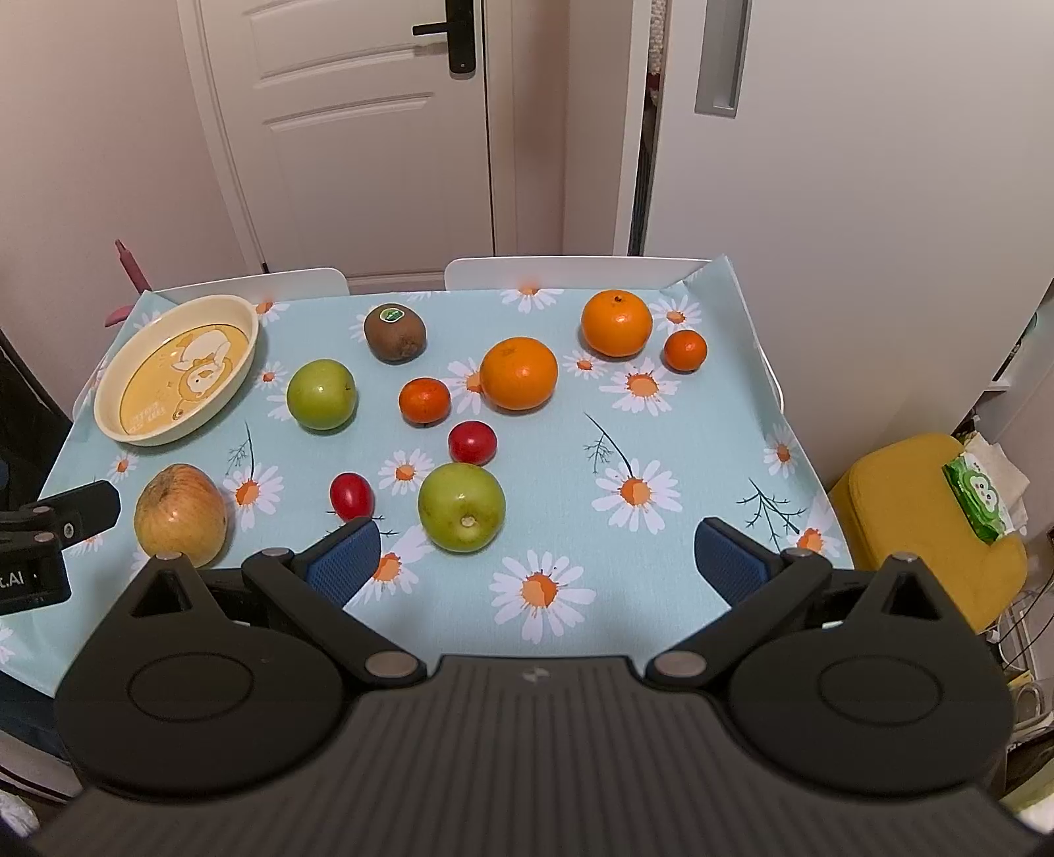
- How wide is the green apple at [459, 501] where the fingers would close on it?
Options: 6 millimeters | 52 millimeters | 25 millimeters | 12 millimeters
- 52 millimeters
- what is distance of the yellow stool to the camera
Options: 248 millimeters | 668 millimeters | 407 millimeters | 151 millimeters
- 668 millimeters
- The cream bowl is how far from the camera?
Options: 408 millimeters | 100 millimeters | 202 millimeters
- 408 millimeters
